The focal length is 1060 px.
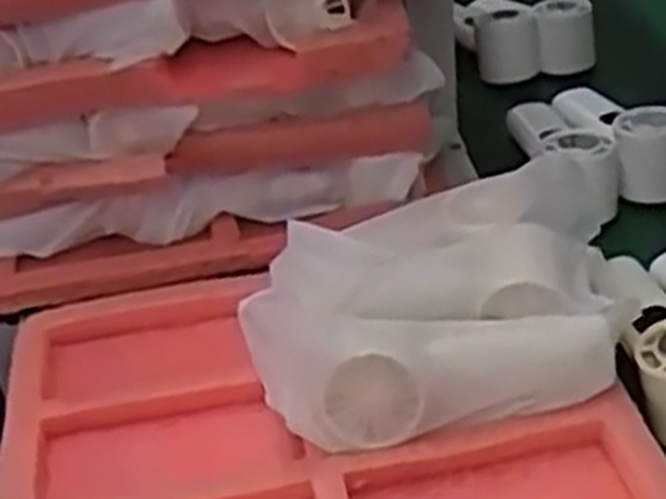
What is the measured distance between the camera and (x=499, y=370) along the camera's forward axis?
55.7 cm

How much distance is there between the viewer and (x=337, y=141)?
0.75 m

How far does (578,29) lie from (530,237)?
0.41 meters

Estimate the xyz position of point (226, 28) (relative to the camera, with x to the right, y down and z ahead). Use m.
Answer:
(-0.071, -0.148, 0.708)

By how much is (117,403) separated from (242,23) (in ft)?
0.87

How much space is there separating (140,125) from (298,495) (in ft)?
0.93

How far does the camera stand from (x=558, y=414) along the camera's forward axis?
0.56 metres

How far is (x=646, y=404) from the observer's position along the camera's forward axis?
0.56 m

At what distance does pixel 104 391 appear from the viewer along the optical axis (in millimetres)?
616

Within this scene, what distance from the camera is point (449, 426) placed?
55.5 centimetres

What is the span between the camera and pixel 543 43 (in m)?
0.94

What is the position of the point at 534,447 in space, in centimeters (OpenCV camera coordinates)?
(10.6, 10.4, 55.7)

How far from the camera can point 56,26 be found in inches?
26.15

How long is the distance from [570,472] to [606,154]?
26.8 cm

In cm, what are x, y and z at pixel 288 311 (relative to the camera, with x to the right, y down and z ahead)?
(-2.3, 3.2, 55.3)

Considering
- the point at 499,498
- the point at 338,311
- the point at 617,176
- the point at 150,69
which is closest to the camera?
the point at 499,498

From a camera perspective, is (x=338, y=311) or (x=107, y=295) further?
(x=107, y=295)

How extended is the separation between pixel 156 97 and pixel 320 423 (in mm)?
254

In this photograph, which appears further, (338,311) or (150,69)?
(150,69)

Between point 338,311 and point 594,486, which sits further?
point 338,311

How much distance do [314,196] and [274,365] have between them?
247mm

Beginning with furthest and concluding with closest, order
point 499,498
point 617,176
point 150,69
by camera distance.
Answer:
point 617,176
point 150,69
point 499,498

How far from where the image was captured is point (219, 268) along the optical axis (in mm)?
714
